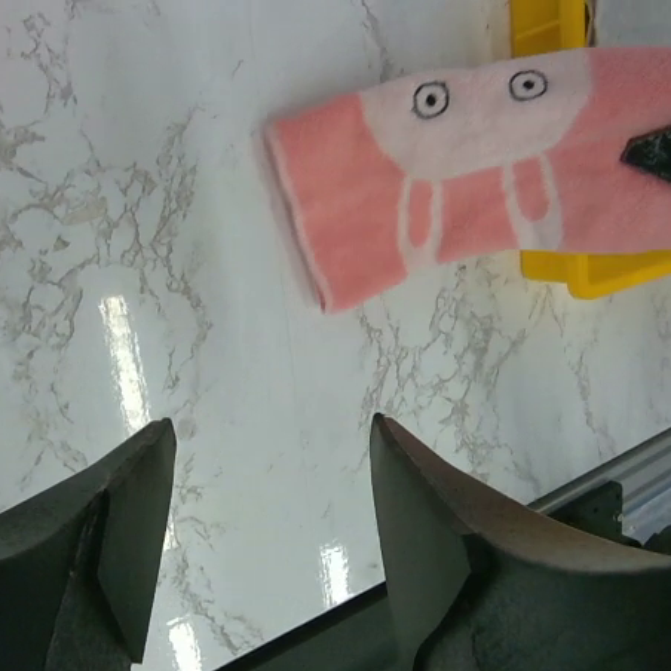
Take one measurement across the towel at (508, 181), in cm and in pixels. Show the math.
Physical size ≈ 10.5 cm
Endpoints: (487, 65), (521, 248)
Apparent size = √((521 − 487)² + (248 − 65)²) = 186 px
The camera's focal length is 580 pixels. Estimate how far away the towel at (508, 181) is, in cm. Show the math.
Distance from the camera = focal length × physical size ÷ apparent size = 580 × 10.5 ÷ 186 = 32.7 cm
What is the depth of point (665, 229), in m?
0.329
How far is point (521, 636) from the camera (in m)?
0.058
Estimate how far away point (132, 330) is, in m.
0.323
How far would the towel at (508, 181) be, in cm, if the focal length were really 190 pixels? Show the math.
Distance from the camera = focal length × physical size ÷ apparent size = 190 × 10.5 ÷ 186 = 10.7 cm
